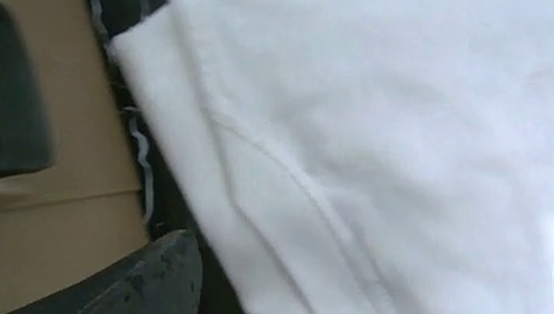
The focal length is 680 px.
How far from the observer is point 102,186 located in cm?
26.6

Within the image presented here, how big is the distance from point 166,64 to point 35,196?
0.251 feet

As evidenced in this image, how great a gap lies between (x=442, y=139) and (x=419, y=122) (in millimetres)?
11

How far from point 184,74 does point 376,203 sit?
90 mm

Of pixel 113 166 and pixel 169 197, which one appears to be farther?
pixel 169 197

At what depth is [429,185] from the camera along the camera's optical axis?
9.63 inches

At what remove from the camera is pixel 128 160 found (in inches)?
11.47

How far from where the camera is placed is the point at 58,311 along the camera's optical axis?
104 millimetres

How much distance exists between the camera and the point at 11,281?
20.6 cm

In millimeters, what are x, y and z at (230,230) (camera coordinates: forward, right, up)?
(275, -17, -29)

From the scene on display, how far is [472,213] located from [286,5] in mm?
104

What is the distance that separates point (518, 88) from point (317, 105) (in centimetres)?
7.5

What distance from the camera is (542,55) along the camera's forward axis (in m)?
0.229

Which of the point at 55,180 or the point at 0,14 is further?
the point at 55,180

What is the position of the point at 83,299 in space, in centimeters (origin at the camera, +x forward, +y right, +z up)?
(10.8, -2.9, -2.2)

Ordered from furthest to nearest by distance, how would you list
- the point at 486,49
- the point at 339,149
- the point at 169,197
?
the point at 169,197
the point at 339,149
the point at 486,49

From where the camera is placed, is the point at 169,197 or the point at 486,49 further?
the point at 169,197

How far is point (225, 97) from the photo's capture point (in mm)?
265

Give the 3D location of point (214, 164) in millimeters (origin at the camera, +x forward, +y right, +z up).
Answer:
(273, -23, -3)

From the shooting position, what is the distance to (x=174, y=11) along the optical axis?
0.874 ft

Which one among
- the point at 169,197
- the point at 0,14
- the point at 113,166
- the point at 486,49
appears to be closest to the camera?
the point at 0,14

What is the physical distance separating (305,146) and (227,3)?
6.1 cm

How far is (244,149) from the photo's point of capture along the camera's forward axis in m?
0.266
